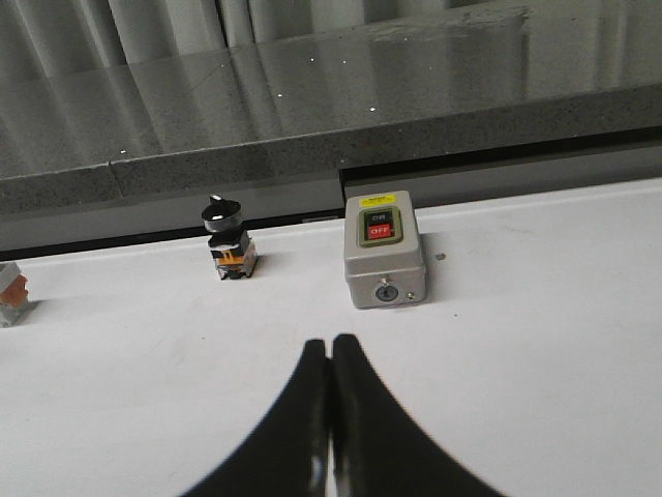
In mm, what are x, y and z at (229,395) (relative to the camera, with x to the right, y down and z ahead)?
(-66, 106, 344)

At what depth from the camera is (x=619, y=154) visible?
479mm

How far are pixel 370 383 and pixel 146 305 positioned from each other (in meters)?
0.400

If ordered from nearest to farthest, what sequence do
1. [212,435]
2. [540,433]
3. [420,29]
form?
1. [540,433]
2. [212,435]
3. [420,29]

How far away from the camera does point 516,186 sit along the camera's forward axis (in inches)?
19.80

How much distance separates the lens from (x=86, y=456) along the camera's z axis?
0.319 m

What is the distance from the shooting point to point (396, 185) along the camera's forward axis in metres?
0.511

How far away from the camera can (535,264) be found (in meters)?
0.405

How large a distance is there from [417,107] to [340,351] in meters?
0.426

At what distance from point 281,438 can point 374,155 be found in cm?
42.3

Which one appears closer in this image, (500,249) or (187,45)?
(500,249)

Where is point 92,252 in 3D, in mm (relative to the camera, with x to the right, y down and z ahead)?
(-256, 17, 558)

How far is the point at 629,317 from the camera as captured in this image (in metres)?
0.340

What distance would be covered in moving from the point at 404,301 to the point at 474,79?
282mm

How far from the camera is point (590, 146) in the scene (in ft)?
1.594

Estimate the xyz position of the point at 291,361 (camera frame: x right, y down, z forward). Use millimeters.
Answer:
(-26, 89, 361)

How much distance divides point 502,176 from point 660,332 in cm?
21.5

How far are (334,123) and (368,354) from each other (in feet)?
0.782

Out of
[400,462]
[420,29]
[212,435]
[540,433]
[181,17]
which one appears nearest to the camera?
[400,462]

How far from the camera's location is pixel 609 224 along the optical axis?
436mm

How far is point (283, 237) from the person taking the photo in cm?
51.5

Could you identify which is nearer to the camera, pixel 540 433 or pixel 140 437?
pixel 540 433
